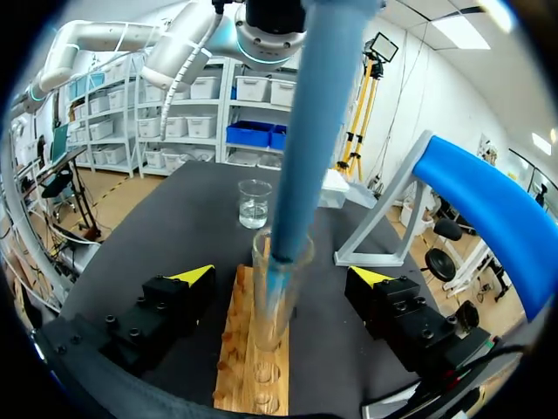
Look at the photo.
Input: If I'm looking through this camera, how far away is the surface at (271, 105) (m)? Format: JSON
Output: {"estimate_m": 1.47}
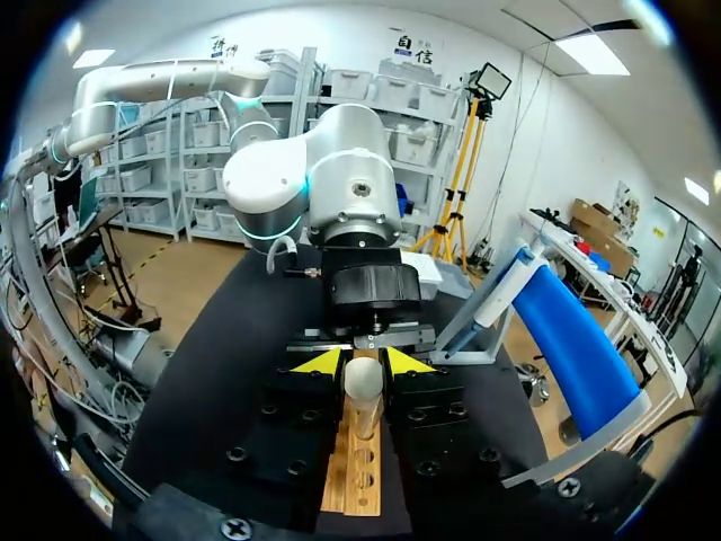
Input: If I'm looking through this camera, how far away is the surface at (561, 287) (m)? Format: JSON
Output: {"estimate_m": 0.20}
